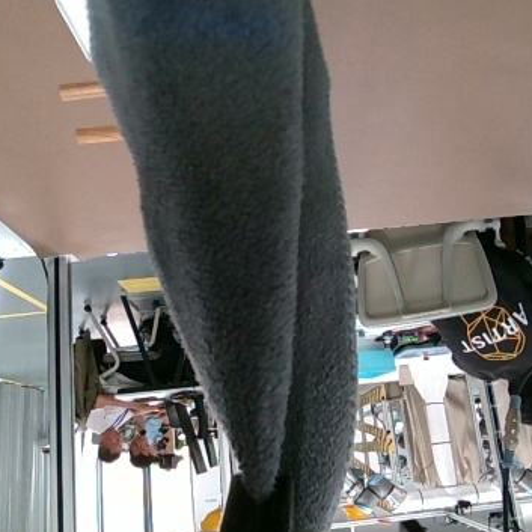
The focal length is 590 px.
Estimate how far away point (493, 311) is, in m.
1.703
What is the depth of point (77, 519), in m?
1.194
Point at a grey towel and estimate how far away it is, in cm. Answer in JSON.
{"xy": [231, 228], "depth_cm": 15.1}
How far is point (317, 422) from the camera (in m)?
0.158
